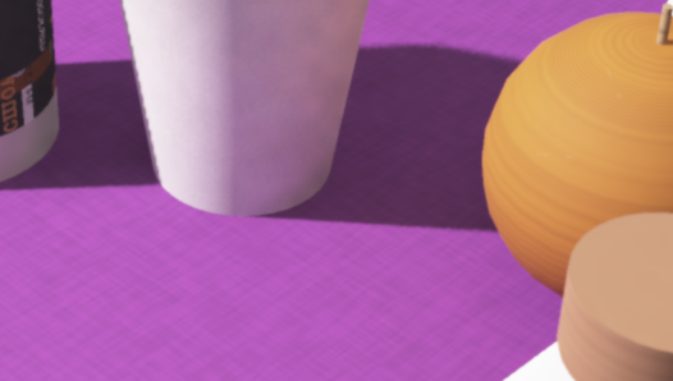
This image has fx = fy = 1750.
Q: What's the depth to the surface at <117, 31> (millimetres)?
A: 551 mm.
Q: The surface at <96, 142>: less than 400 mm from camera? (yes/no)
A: No.
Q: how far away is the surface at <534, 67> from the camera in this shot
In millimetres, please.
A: 431 mm.
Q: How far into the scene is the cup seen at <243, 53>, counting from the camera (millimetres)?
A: 437 mm.
